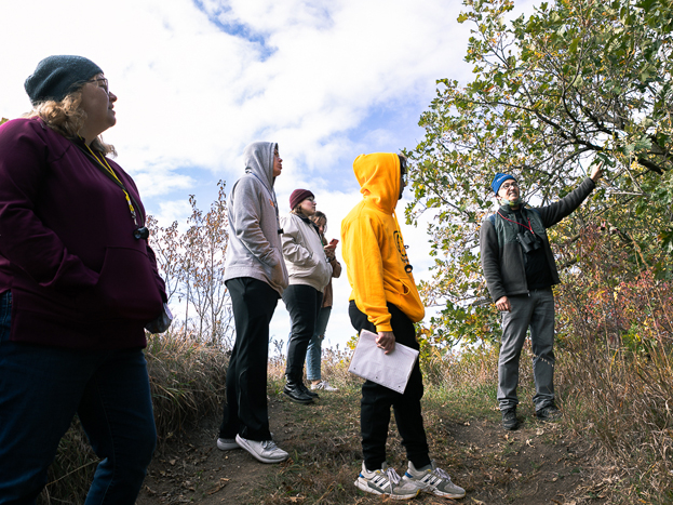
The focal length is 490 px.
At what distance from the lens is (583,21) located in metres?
4.63

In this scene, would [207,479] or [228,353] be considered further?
[228,353]

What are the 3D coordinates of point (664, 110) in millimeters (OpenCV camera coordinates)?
(3141, -1353, 4568)

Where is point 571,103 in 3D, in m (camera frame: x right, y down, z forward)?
(2.66, -1.68, 5.42)

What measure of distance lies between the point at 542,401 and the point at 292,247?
291 cm

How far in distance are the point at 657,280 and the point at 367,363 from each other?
2.57m

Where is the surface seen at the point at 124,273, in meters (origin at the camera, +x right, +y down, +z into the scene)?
(-0.84, 0.08, 1.97)

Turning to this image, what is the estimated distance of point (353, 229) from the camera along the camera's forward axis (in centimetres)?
332

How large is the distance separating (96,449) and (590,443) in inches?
135

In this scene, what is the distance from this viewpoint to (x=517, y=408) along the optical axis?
507 cm

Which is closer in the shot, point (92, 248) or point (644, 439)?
point (92, 248)

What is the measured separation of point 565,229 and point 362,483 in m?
4.59

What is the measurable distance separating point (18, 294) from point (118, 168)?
840 mm

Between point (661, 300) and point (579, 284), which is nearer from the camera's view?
point (661, 300)

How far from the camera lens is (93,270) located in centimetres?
188

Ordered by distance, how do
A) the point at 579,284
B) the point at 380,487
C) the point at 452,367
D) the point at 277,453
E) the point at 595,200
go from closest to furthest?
1. the point at 380,487
2. the point at 277,453
3. the point at 579,284
4. the point at 595,200
5. the point at 452,367

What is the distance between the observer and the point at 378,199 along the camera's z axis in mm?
3476

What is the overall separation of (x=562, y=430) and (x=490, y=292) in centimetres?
135

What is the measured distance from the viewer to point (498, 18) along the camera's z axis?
17.5 feet

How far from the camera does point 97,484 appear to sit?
200 centimetres

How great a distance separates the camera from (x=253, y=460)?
12.8 feet

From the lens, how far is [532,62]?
17.2 feet

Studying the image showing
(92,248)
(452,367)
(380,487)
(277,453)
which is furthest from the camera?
(452,367)
